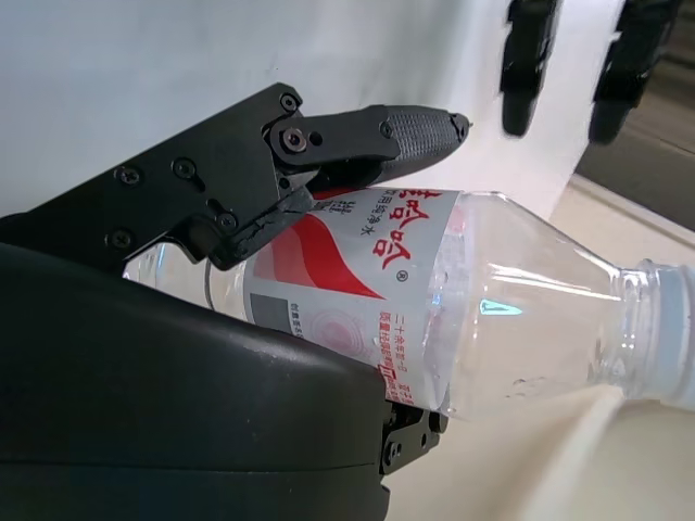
the surface at (366,16) camera distance ... 184 mm
lens-to-surface at (93,203) distance ... 66 mm
depth to the surface at (70,121) ... 123 mm
the surface at (97,172) depth ... 137 mm
larger camera distance the surface at (305,27) or the surface at (0,169) ... the surface at (305,27)
